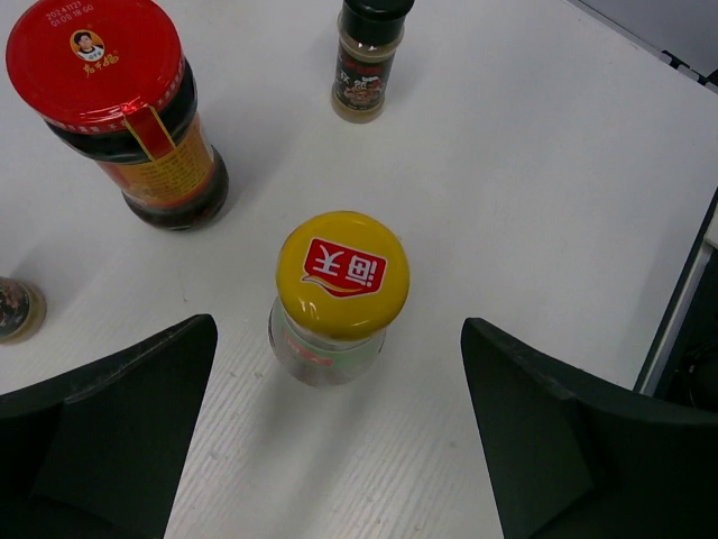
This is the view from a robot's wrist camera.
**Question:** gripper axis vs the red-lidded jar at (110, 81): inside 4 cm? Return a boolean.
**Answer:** False

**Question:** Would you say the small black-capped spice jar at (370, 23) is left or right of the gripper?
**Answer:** Right

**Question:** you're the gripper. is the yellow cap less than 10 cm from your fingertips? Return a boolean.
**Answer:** True

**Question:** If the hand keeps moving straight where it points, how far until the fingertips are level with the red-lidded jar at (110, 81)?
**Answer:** 8 cm

